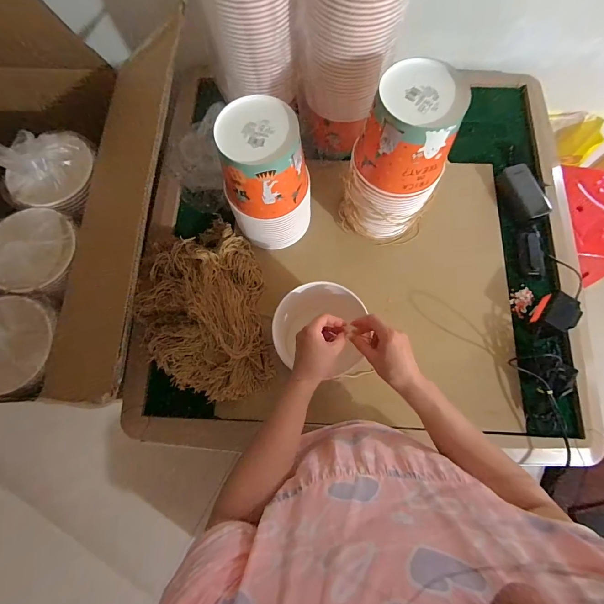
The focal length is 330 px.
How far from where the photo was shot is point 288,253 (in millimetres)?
715

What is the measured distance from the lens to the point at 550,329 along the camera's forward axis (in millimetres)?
628

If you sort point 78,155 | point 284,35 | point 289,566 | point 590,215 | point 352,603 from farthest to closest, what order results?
point 590,215, point 78,155, point 284,35, point 289,566, point 352,603

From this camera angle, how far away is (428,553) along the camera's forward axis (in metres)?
0.271

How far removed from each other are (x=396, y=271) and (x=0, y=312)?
2.435ft

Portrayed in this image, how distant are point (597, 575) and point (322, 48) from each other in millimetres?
724

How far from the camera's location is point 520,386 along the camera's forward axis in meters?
0.641

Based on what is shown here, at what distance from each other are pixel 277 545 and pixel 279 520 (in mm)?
31

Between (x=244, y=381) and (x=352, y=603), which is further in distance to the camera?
(x=244, y=381)

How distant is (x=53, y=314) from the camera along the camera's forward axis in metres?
0.553

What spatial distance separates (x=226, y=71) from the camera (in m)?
0.601

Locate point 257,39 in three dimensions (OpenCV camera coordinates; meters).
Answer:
(-0.073, -0.431, 0.542)

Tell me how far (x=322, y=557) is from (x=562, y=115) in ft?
4.724

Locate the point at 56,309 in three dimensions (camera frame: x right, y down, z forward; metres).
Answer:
(-0.415, 0.014, 0.557)

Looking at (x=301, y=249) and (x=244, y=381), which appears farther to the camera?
(x=301, y=249)

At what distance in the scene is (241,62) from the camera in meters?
0.581

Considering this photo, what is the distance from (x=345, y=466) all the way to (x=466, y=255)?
0.542 metres

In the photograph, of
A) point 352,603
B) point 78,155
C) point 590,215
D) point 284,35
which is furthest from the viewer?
point 590,215

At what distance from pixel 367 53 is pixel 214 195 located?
16.15 inches

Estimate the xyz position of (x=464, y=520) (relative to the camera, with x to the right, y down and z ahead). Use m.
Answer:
(0.148, 0.199, 0.300)

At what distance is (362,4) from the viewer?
0.480m

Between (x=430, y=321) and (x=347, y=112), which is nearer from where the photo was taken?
(x=347, y=112)

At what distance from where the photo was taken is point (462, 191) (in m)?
0.747
